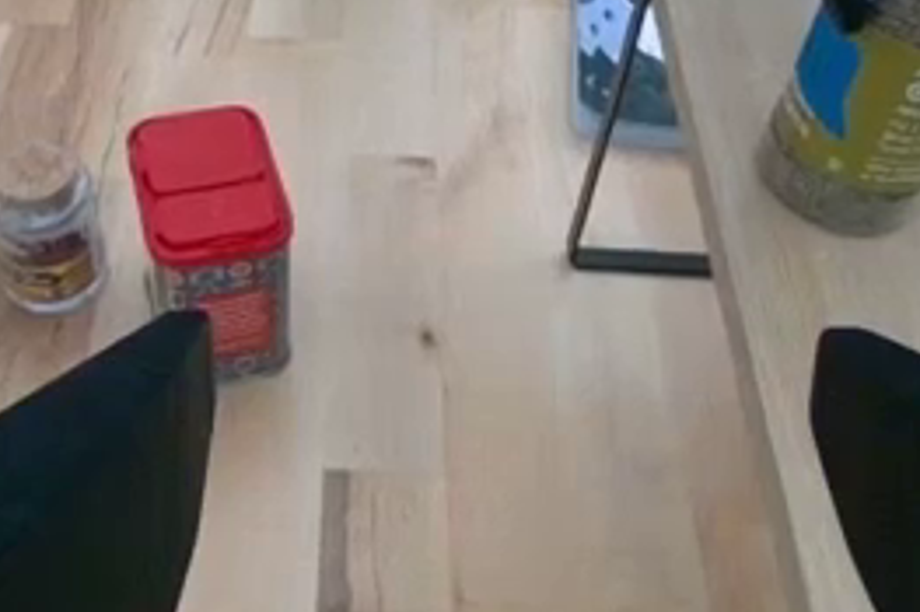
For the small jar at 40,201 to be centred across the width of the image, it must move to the right.
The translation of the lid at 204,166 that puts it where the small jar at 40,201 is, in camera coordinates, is 0.061 m left, 0.012 m down and 0.014 m forward.
